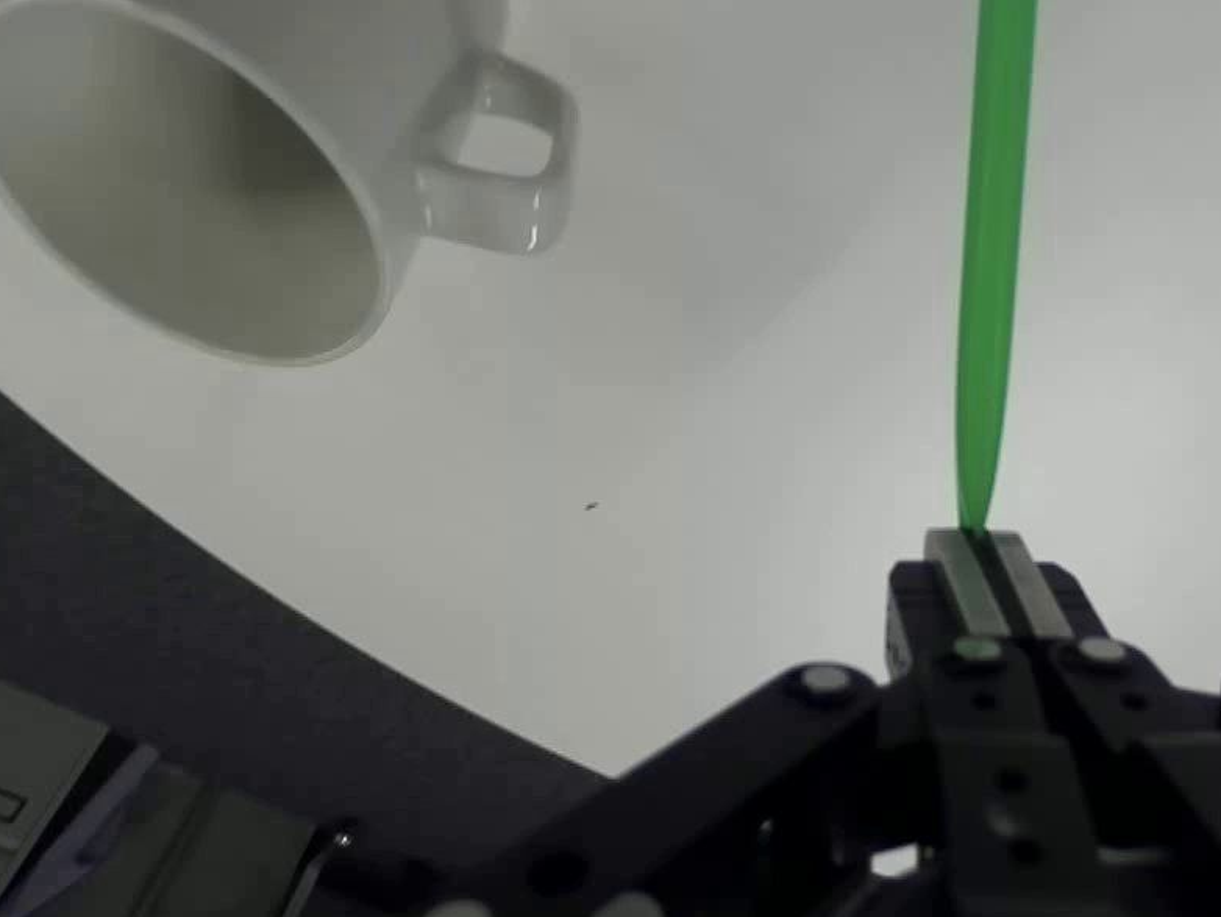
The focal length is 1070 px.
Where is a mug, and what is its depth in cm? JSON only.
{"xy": [322, 42], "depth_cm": 20.9}
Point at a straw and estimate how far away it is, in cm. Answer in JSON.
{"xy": [1000, 206], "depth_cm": 16.0}
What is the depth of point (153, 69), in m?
0.24
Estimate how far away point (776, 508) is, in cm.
42.1
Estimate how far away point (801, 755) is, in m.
0.10
